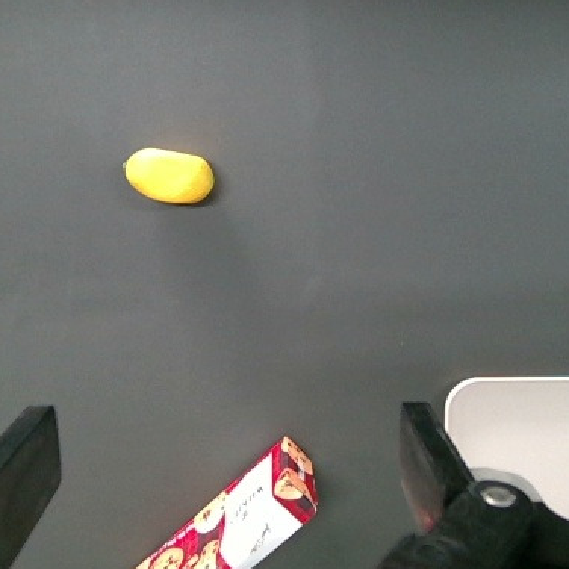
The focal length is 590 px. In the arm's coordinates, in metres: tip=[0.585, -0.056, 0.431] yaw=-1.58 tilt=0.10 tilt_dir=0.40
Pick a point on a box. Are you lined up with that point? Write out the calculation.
Box: at (242, 524)
Spot straight below the gripper: (271, 240)
Error right in the picture ≈ -0.027 m
Error up in the picture ≈ -0.257 m
Picture right, in the arm's axes = (cos(yaw), sin(yaw)) = (cos(-1.58), sin(-1.58)) = (-0.009, -1.000)
Picture up, in the arm's axes = (-sin(yaw), cos(yaw)) = (1.000, -0.009)
Move = error right × picture right + error up × picture up = -0.027 × (-0.009, -1.000) + (-0.257) × (1.000, -0.009) = (-0.257, 0.029) m
Target = tip + move = (0.585, -0.056) + (-0.257, 0.029) = (0.328, -0.027) m
Length of the move = √((-0.257)² + 0.029²) = 0.259 m
Lined up (within 0.02 m)? 0.259 ≥ 0.02, so no
